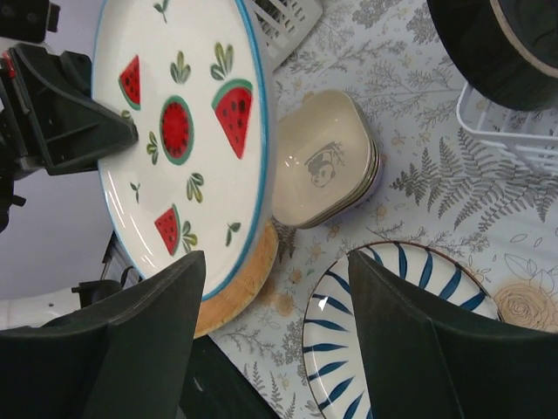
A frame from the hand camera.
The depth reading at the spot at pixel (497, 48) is 7.9 inches.
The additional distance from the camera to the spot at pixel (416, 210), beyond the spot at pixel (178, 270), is 9.1 inches.
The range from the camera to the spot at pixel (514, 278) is 10.9 inches.
